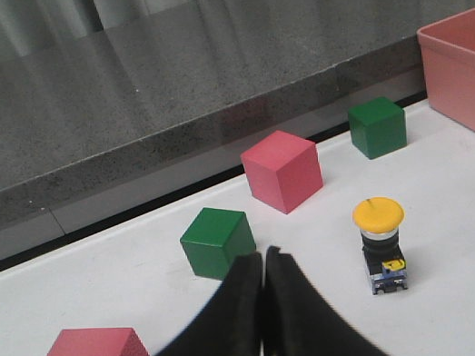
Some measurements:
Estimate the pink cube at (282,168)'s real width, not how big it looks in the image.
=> 0.089 metres.
